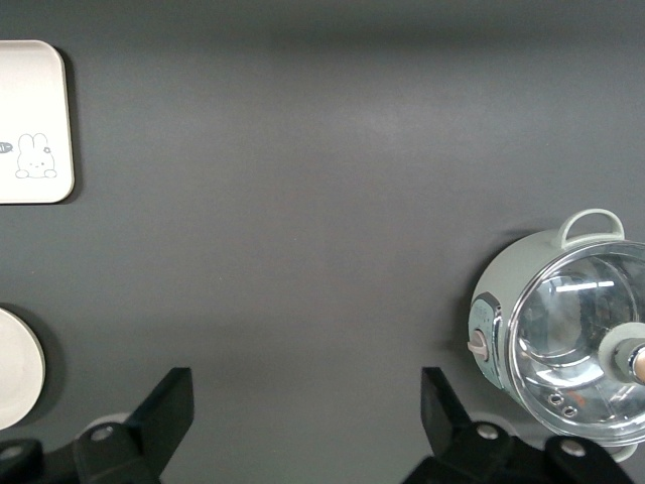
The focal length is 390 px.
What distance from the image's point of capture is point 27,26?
1.780 ft

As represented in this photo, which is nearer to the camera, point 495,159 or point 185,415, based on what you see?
point 185,415

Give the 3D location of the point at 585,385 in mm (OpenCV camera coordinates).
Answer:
(323, 177, 480)

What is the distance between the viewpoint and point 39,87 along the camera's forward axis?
54.9 cm

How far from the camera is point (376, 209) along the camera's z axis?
564 millimetres

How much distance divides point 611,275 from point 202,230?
54.1cm

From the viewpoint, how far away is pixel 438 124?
1.801 feet

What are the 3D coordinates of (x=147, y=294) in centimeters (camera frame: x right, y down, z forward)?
(-26.6, 7.7, 58.2)

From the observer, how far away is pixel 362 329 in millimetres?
584

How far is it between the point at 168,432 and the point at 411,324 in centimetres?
49.0

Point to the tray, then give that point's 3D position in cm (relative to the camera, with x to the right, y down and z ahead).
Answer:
(30,121), at (-42.3, -17.5, 55.4)

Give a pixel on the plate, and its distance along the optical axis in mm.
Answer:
[12,368], 593 mm

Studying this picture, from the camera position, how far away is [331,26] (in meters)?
0.537

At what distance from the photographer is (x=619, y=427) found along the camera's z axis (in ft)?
1.518

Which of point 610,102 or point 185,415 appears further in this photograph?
point 610,102

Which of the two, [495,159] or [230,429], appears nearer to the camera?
[495,159]

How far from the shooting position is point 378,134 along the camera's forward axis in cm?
55.2

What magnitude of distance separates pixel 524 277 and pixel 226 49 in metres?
0.490

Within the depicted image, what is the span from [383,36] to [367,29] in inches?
0.96
